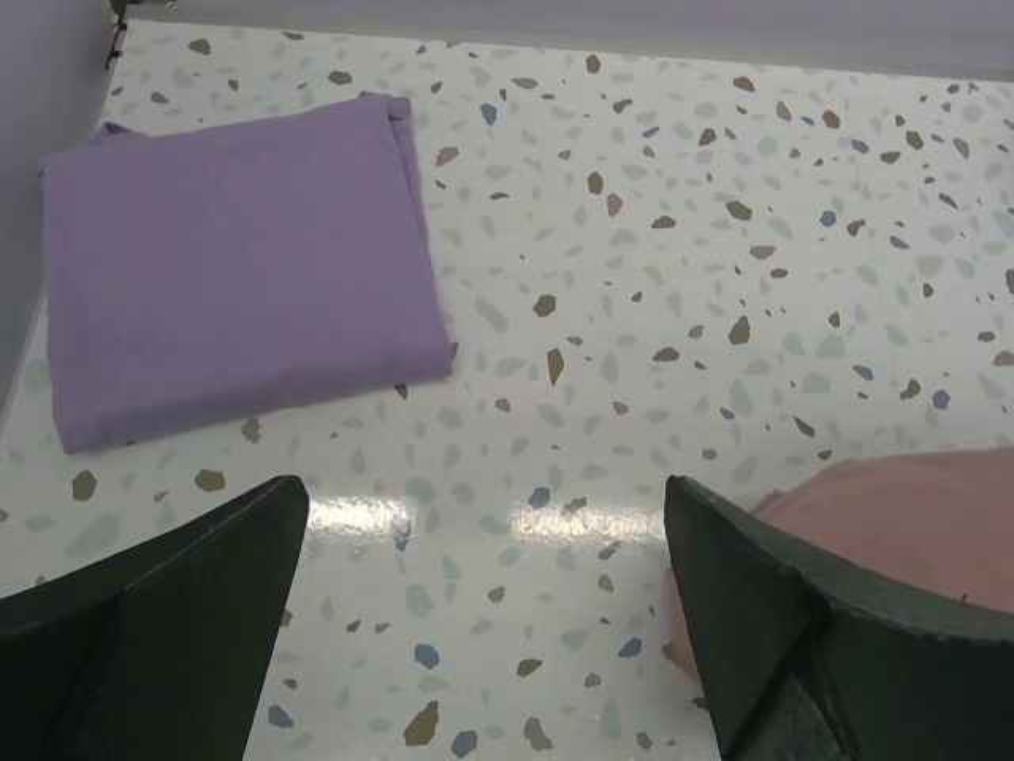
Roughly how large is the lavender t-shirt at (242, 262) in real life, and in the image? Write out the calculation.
True size: about 23.9 cm
Edge pixels: (48, 296), (425, 231)
Size in pixels = sqrt((425 - 48)^2 + (296 - 231)^2) = 383 px
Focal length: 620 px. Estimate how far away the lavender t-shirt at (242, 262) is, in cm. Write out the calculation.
Distance = focal length * true size / size in pixels = 620 * 23.9 / 383 = 38.7 cm
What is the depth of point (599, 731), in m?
0.35
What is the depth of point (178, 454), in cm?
38.5
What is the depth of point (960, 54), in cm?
53.8
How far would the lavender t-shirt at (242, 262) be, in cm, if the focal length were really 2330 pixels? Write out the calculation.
Distance = focal length * true size / size in pixels = 2330 * 23.9 / 383 = 145.4 cm
